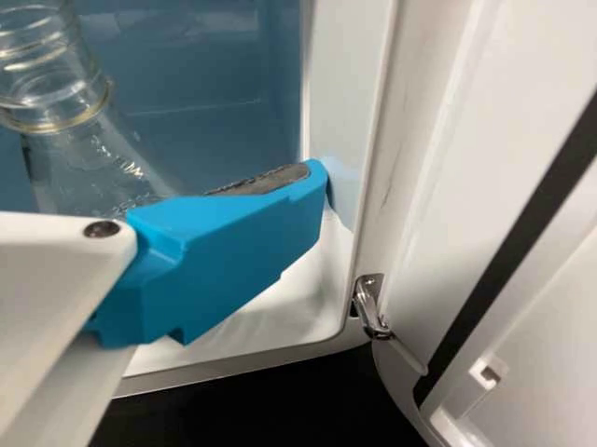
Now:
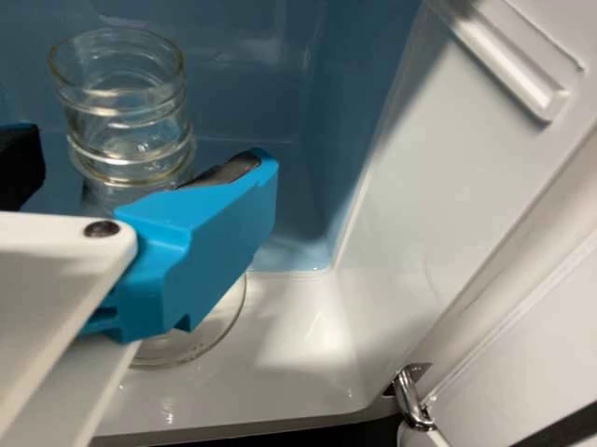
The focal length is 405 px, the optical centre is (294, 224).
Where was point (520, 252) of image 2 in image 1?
[407, 125]
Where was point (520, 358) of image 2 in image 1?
[432, 235]
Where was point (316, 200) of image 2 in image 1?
[287, 154]
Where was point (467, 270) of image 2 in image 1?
[366, 155]
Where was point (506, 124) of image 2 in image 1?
out of view
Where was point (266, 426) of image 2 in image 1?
[247, 361]
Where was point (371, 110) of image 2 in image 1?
[300, 40]
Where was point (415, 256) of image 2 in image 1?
[342, 166]
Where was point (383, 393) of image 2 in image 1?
[350, 313]
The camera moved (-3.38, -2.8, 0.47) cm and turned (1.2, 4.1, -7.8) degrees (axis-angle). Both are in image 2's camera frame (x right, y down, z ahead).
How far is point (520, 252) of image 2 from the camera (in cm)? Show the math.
In image 1: (407, 125)
Lens distortion: small
Without the rotation = (407, 125) rotated by (-1.2, -4.1, 7.8) degrees = (387, 150)
Parallax in x = 387 - 520 = -133 px
Pixels from centre = 387 - 294 = 93 px
Depth = (focal length × move right - pixels from centre × move ahead) / parallax = (405 × (-3.38) - 93 × 0.47) / (-133) = (-1368.9 - 43.71) / (-133) = -1412.61 / (-133) = 10.6 cm
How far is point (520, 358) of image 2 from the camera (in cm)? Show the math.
In image 1: (432, 235)
Lens distortion: small
Without the rotation = (432, 235) rotated by (-1.2, -4.1, 7.8) degrees = (397, 259)
Parallax in x = 397 - 520 = -123 px
Pixels from centre = 397 - 294 = 103 px
Depth = (focal length × move right - pixels from centre × move ahead) / parallax = (405 × (-3.38) - 103 × 0.47) / (-123) = (-1368.9 - 48.41) / (-123) = -1417.31 / (-123) = 11.5 cm
